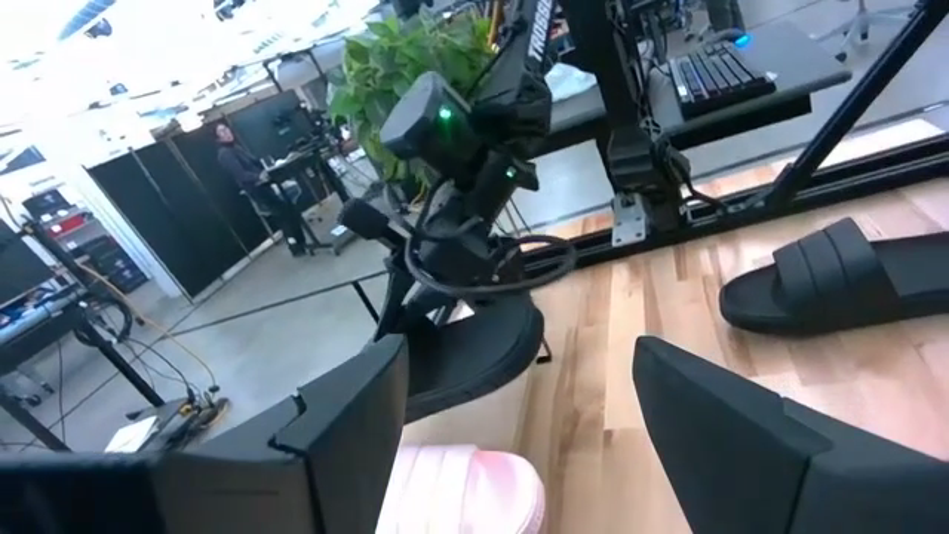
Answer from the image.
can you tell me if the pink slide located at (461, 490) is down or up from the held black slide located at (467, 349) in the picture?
Down.
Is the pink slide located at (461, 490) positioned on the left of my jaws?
Yep.
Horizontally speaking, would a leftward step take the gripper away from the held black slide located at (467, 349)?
Nope.
